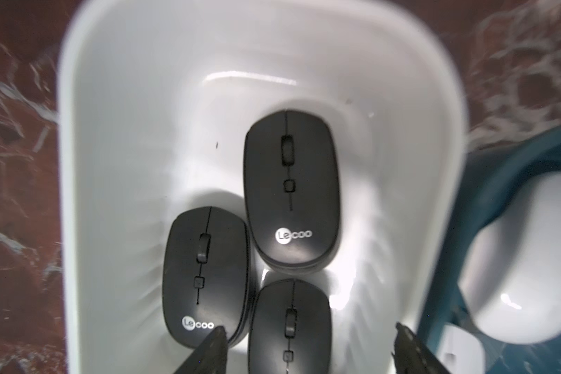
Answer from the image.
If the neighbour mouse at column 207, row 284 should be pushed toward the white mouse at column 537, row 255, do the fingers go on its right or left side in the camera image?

Left

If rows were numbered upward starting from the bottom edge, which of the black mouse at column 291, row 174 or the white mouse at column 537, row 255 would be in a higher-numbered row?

The black mouse

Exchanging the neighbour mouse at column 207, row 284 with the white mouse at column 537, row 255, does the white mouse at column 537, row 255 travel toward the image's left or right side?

Left

